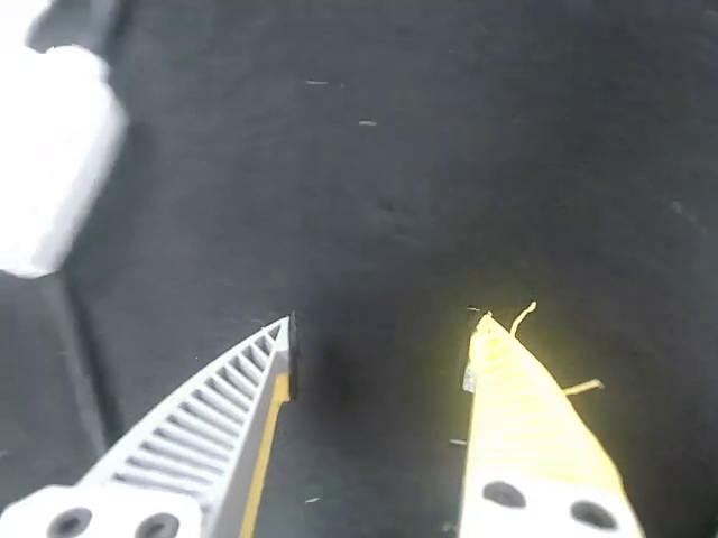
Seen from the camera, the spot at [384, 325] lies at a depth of 0.136 metres.
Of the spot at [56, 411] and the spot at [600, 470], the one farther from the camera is the spot at [56, 411].
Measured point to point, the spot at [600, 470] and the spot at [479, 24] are 0.119 metres apart.
